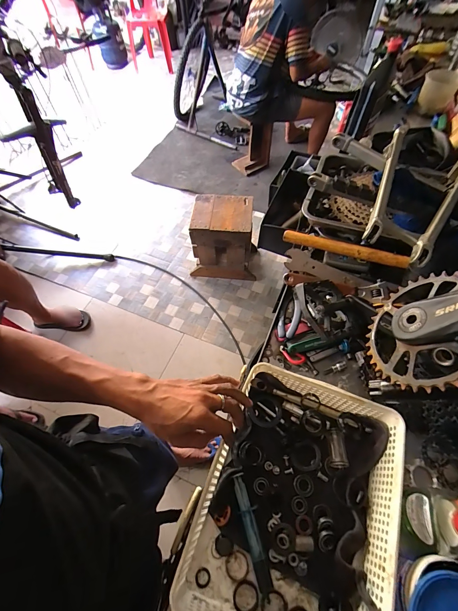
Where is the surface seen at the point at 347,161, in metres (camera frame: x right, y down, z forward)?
(0.316, -0.383, 0.756)

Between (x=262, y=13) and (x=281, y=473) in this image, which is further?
(x=262, y=13)

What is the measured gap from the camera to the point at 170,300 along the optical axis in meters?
1.624

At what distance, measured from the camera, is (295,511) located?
0.435 meters

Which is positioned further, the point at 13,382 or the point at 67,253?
the point at 67,253

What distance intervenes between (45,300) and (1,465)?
1589 mm

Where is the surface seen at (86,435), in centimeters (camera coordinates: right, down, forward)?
(-21.2, 19.4, 42.3)

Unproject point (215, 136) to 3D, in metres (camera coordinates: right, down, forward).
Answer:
(-0.110, -1.379, 2.323)

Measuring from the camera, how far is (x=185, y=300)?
5.337 feet

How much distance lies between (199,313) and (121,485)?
1190 millimetres

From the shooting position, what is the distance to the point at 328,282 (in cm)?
53.4

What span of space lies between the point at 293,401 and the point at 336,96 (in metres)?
1.810

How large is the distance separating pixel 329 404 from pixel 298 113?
182.7cm

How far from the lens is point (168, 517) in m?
0.578

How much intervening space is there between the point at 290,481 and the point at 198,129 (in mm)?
2563

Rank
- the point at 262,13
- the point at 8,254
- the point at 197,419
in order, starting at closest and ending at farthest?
the point at 197,419
the point at 262,13
the point at 8,254

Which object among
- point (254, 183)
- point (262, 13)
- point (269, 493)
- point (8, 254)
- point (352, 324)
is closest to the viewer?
point (269, 493)

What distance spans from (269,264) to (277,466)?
1363 mm

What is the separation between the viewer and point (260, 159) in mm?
2059

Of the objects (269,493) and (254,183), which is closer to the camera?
(269,493)

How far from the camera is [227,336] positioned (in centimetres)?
152.1

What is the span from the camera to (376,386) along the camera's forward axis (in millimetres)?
345

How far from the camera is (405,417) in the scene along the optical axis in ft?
1.649
